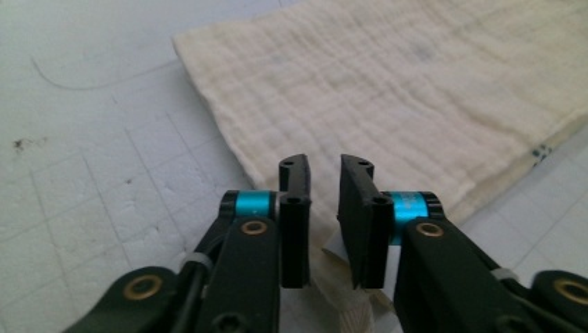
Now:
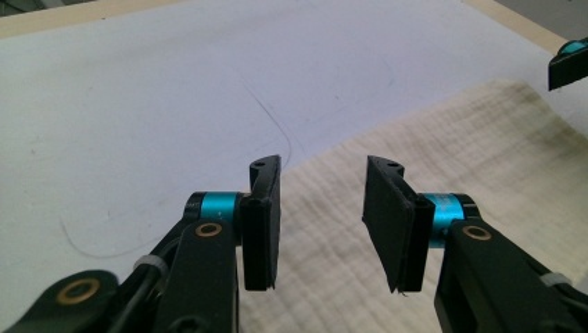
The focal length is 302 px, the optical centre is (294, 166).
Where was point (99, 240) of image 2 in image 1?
[73, 76]
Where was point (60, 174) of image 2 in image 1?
[29, 20]
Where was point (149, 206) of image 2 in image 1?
[127, 49]
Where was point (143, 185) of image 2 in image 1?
[121, 32]
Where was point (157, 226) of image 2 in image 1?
[136, 66]
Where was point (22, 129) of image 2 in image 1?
out of view
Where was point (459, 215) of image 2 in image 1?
on the gripper
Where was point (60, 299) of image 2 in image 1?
on the gripper
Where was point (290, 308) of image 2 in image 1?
[279, 135]
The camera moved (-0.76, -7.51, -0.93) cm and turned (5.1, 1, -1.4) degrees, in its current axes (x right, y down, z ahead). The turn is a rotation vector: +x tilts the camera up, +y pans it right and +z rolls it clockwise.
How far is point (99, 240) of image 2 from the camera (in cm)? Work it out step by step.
Match in image 1: (73, 76)
Lens distortion: small
With the camera's turn undone = (73, 76) rotated by (-5.1, -1, 1.4) degrees = (72, 98)
Parallax in y = 98 - 240 = -142 px
Pixels from centre = 98 - 166 = -68 px
Depth = (focal length * move down - pixels from centre * move ahead) / parallax = (302 * (-7.51) - (-68) * (-0.93)) / (-142) = (-2268.02 - 63.24) / (-142) = -2331.26 / (-142) = 16.4 cm
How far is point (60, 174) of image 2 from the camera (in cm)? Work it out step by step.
Match in image 1: (29, 20)
Lens distortion: small
With the camera's turn undone = (29, 20) rotated by (-5.1, -1, 1.4) degrees = (33, 44)
Parallax in y = 44 - 174 = -130 px
Pixels from centre = 44 - 166 = -122 px
Depth = (focal length * move down - pixels from centre * move ahead) / parallax = (302 * (-7.51) - (-122) * (-0.93)) / (-130) = (-2268.02 - 113.46) / (-130) = -2381.48 / (-130) = 18.3 cm
